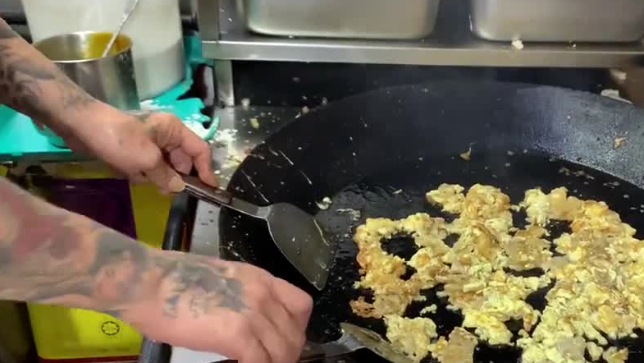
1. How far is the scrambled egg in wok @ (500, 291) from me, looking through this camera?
1.27 metres.
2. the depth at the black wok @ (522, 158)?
1.52 metres.
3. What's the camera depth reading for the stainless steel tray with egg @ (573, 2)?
1.46 metres.
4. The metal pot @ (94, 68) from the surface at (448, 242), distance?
0.48 metres.
